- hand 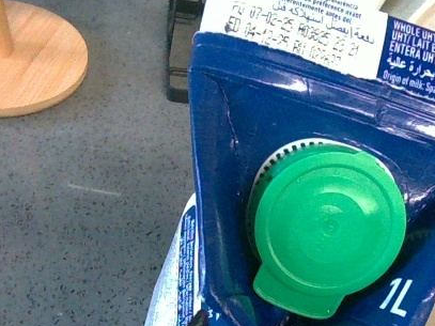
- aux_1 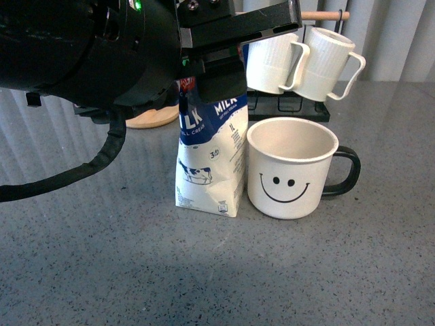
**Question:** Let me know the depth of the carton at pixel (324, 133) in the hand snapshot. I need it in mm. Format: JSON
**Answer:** {"value_mm": 82}

